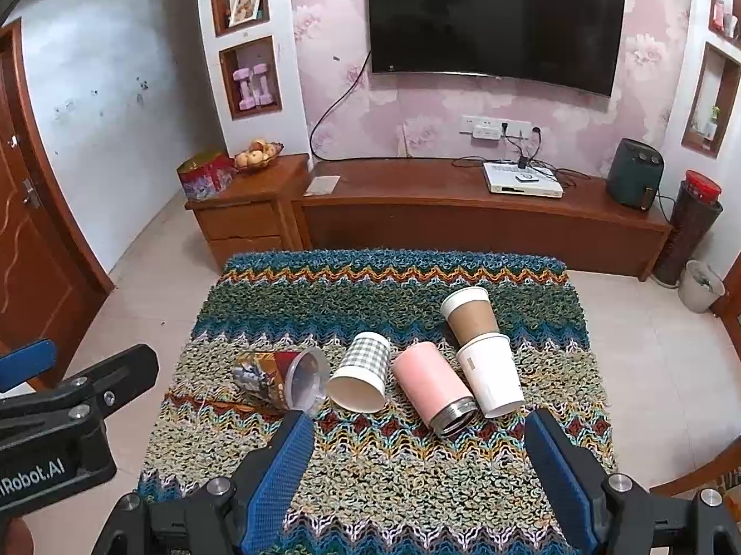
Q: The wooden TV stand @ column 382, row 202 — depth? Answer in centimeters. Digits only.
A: 130.2
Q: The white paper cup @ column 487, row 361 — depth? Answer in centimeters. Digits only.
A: 39.0
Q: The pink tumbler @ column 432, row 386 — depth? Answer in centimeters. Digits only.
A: 37.6
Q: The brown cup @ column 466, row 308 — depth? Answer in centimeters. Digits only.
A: 44.2
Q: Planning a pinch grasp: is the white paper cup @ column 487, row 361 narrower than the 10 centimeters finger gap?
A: yep
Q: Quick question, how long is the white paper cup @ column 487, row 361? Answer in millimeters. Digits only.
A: 95
